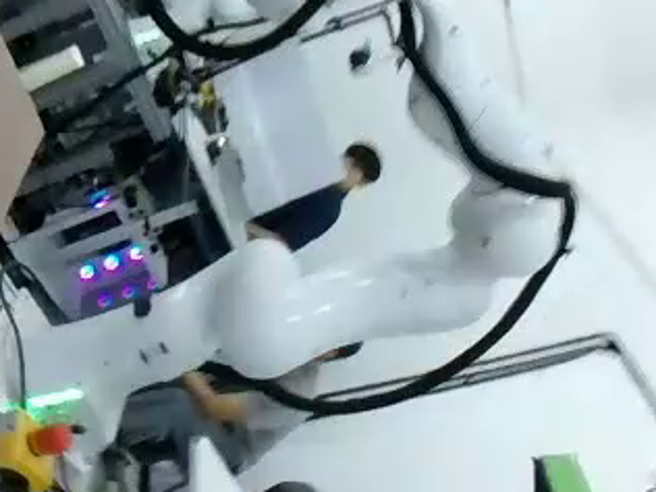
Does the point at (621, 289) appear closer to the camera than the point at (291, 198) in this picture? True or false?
False

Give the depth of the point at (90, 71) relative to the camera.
228 centimetres

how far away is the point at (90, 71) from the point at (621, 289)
245 centimetres

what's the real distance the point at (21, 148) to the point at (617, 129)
404 centimetres

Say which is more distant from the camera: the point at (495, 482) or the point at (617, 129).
The point at (617, 129)

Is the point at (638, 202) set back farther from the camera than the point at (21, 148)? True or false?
True

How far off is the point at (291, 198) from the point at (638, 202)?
211 centimetres

